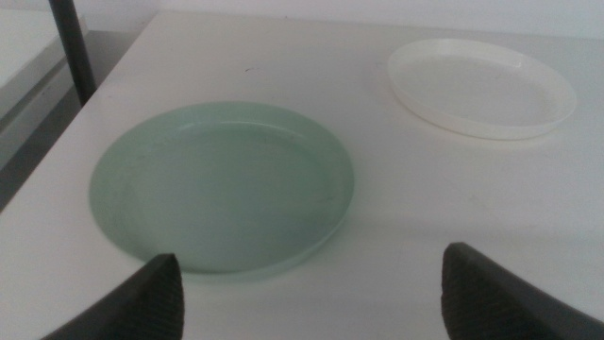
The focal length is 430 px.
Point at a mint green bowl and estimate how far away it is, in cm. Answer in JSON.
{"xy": [221, 185], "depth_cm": 32.3}
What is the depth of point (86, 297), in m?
0.25
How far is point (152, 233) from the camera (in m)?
0.28
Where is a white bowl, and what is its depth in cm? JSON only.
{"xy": [481, 87], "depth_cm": 46.7}
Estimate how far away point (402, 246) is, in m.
0.28
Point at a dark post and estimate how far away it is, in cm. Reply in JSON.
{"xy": [71, 46], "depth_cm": 38.2}
